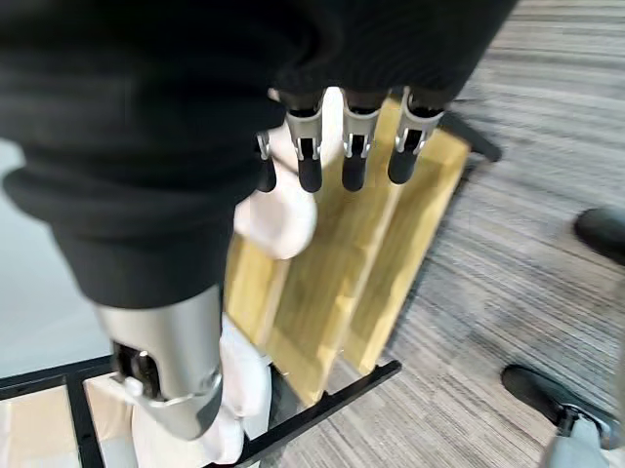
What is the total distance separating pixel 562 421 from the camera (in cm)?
44.7

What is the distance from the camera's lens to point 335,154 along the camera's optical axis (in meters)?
0.251

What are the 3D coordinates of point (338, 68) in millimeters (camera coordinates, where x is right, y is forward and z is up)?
(8, 64, 37)

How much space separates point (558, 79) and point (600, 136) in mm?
115

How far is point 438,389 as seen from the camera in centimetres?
63.5

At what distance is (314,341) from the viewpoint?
525 mm

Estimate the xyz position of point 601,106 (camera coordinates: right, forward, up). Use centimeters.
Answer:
(46.3, 45.9, 21.5)

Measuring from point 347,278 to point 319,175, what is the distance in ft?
1.050

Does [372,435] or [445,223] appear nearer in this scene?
[445,223]

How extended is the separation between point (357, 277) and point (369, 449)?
1.798 feet

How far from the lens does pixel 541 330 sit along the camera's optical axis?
51.5 cm

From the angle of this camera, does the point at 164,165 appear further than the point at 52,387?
No

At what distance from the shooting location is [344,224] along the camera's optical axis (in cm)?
47.5

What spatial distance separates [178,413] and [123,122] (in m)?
0.055

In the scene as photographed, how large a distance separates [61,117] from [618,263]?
0.652 metres

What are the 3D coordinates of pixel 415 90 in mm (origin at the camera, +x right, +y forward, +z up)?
(30, 79, 40)

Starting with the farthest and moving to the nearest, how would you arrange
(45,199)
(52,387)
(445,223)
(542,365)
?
(445,223) → (542,365) → (52,387) → (45,199)

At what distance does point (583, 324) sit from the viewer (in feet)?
1.566

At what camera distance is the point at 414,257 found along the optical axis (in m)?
0.581

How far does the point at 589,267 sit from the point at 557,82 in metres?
0.304

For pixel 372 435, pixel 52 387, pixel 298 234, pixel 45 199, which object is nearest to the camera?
pixel 45 199

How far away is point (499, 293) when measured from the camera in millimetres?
558
